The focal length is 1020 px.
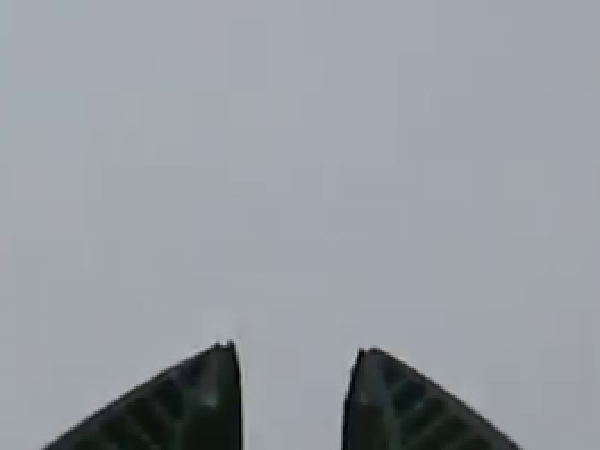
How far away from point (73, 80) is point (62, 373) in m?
0.116

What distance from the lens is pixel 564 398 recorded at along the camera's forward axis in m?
0.358

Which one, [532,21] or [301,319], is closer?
[532,21]

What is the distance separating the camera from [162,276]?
14.94 inches

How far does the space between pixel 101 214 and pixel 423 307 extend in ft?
0.399

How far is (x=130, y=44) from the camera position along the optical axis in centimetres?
35.1

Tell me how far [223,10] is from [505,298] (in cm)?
13.7

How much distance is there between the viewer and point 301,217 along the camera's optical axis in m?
0.360

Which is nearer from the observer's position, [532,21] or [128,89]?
[532,21]

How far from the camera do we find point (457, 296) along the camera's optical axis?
35.5 centimetres

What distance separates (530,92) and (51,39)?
0.165 m

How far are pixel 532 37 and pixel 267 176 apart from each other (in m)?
0.102

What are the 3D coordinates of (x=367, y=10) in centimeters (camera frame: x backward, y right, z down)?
(-33.0, 2.2, -7.0)

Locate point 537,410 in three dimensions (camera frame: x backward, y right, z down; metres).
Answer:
(-0.362, 0.083, 0.065)

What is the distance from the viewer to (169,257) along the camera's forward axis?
376 mm

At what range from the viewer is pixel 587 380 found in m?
0.353

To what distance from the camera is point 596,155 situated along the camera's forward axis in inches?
12.88

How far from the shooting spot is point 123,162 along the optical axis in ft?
1.206

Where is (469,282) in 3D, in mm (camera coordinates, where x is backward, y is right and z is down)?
(-352, 58, 20)

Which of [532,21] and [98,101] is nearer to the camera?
[532,21]
